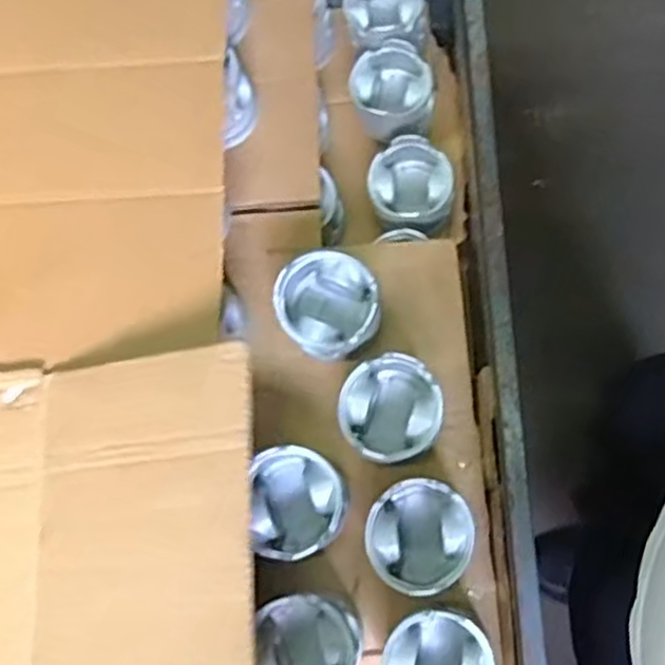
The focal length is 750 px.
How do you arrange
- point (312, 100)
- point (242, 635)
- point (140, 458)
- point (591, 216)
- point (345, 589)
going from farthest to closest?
point (591, 216) → point (312, 100) → point (345, 589) → point (140, 458) → point (242, 635)

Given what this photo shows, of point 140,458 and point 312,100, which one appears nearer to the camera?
point 140,458

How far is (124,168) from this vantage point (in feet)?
2.38

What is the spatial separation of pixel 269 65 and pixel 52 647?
60.2cm

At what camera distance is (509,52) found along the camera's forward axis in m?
1.39

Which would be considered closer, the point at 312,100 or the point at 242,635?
the point at 242,635

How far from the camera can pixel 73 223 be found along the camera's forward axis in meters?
0.73

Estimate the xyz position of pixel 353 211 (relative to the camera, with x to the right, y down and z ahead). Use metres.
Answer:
(0.029, -0.148, 0.914)

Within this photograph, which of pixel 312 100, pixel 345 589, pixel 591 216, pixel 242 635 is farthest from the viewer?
pixel 591 216

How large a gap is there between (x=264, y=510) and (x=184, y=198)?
0.29 m

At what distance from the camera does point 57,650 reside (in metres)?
0.62

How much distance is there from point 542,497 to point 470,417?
58.4 centimetres

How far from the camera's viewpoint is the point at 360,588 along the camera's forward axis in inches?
27.75

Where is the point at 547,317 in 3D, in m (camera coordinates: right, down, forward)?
(0.394, -0.028, 1.315)

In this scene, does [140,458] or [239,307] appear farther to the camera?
[239,307]

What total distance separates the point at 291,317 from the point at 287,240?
0.13 meters

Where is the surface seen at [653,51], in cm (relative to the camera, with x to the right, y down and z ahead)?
(63.6, -55.7, 138.4)

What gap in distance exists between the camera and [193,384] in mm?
621

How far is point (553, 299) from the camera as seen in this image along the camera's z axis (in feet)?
4.35

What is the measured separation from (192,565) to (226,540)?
3.1 cm

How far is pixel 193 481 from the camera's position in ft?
1.99

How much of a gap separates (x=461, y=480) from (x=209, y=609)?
26.4 centimetres

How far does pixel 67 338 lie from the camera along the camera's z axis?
0.70 m
